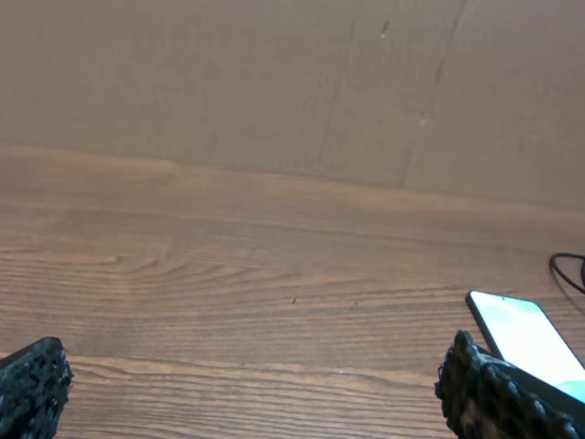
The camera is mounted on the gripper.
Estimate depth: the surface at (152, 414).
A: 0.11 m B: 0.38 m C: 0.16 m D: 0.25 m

D: 0.25 m

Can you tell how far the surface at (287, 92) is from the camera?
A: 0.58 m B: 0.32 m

A: 0.58 m

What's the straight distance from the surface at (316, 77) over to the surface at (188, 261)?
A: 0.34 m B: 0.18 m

A: 0.34 m

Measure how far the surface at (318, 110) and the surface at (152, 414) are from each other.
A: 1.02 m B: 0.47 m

B: 0.47 m

